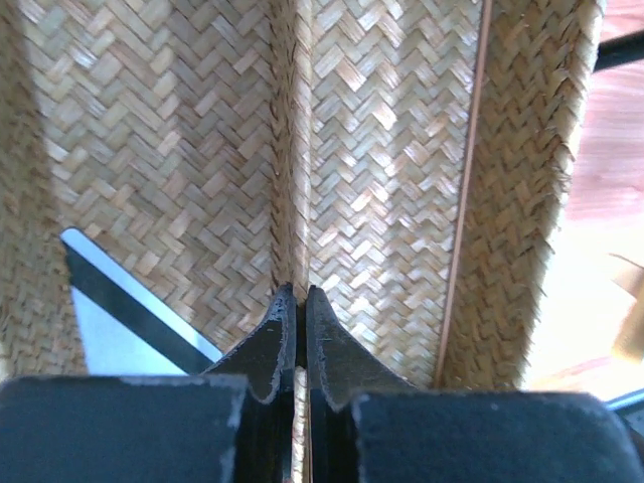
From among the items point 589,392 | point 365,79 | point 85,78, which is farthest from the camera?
point 589,392

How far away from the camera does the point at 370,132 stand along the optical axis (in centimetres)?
18.4

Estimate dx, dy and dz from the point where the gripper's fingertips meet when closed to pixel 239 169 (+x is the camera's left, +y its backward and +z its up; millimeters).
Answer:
(27, -29, 48)

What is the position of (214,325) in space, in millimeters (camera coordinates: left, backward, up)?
(48, -194, -38)

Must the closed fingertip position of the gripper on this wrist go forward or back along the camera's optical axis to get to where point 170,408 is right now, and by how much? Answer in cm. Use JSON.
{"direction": "back", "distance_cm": 11.7}

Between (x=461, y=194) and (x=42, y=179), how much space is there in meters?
0.169

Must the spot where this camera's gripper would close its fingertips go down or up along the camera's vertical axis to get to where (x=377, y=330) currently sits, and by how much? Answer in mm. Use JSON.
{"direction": "down", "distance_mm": 24}

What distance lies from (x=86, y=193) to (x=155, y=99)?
1.78 inches

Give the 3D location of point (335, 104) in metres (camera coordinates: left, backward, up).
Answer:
(-0.005, -0.177, 0.056)

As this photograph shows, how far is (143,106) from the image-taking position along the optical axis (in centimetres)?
16.2

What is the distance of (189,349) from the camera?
7.76 inches

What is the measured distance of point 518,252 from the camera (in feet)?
0.558

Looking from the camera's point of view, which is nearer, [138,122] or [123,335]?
[138,122]

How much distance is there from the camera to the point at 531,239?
162 mm

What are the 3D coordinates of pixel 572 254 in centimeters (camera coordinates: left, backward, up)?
(-20.1, -35.4, -1.0)

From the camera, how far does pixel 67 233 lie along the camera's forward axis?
0.545 feet

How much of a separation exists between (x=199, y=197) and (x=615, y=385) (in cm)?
50.9

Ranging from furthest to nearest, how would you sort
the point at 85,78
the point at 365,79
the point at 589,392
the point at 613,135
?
the point at 589,392
the point at 613,135
the point at 365,79
the point at 85,78

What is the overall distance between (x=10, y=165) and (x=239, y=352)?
0.107 meters

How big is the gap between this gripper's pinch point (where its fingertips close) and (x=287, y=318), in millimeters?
39

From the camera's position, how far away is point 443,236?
0.665ft

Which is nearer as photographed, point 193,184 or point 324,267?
point 193,184

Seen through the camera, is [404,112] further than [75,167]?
Yes

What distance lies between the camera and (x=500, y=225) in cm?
17.8

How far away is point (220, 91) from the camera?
16.8 centimetres

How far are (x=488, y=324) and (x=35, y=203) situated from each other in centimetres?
18.5

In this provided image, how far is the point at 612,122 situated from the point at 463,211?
0.645 feet
